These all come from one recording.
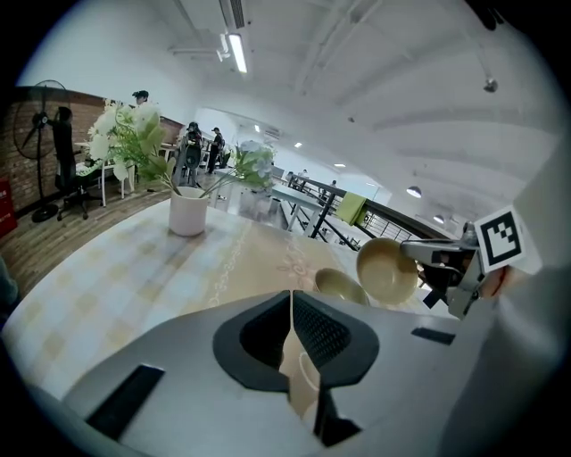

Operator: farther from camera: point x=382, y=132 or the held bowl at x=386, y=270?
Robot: point x=382, y=132
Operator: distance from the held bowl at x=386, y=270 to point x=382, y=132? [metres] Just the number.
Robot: 4.39
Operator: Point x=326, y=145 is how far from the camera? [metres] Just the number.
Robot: 3.20
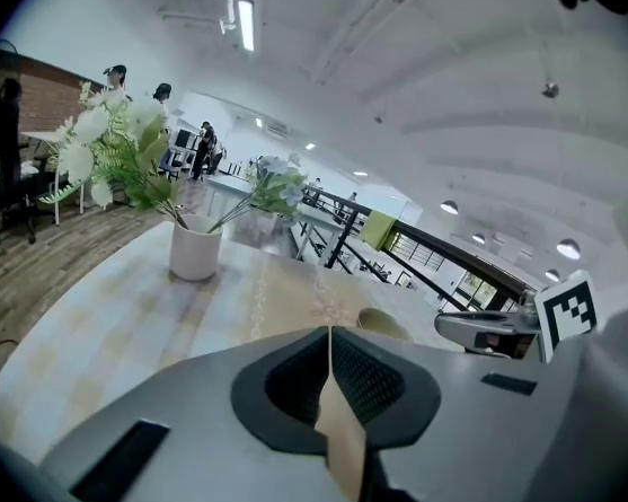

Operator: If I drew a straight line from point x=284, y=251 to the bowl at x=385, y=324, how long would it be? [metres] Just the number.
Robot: 2.12
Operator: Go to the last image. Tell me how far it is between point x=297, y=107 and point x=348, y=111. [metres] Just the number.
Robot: 1.09
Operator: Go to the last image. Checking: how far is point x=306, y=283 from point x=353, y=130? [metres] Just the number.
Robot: 3.89
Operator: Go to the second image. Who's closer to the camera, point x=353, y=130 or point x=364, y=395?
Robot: point x=364, y=395
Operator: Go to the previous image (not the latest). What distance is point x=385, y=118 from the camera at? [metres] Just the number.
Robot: 2.25
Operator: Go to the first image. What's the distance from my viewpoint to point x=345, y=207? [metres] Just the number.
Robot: 1.18
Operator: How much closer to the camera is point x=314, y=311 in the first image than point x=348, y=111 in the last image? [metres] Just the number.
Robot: 2.84
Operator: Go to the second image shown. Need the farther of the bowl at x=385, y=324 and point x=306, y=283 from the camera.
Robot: point x=306, y=283
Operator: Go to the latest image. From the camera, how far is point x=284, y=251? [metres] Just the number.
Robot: 2.35
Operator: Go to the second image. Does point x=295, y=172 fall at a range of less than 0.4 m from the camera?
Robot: Yep
